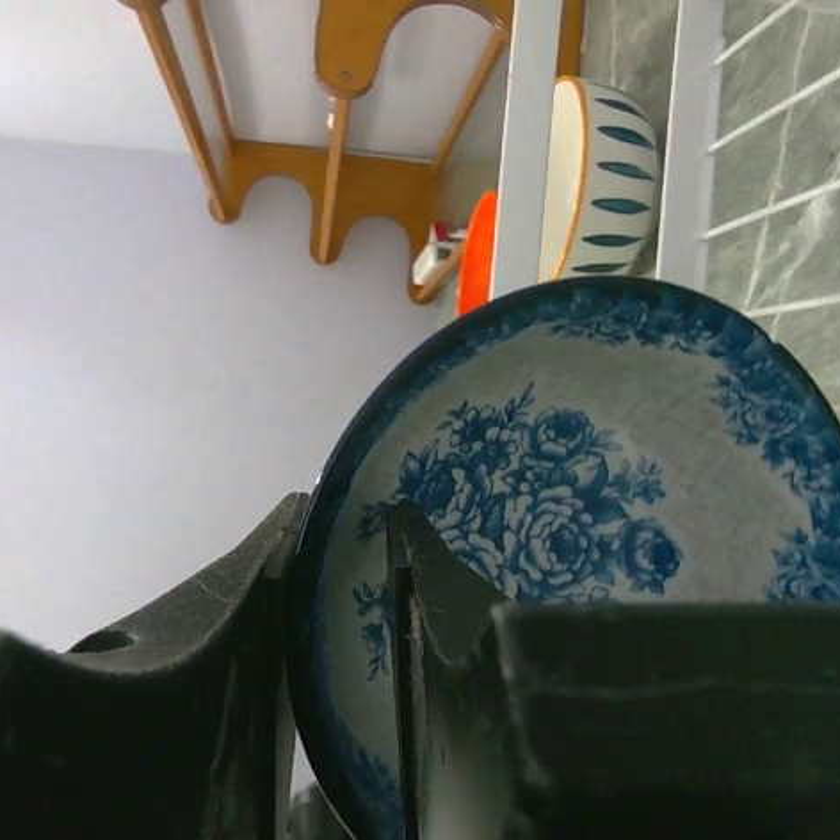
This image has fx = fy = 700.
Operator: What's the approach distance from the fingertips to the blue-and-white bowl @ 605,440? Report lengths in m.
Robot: about 0.011 meters
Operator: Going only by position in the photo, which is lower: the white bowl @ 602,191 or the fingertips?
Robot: the fingertips
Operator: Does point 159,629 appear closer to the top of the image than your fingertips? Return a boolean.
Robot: false
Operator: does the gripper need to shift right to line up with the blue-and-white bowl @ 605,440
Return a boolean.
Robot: true
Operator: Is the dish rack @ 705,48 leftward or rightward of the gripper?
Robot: right
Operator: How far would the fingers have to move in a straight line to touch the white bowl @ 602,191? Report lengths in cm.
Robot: about 21.9 centimeters
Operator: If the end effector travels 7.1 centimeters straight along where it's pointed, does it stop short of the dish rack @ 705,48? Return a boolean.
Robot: true
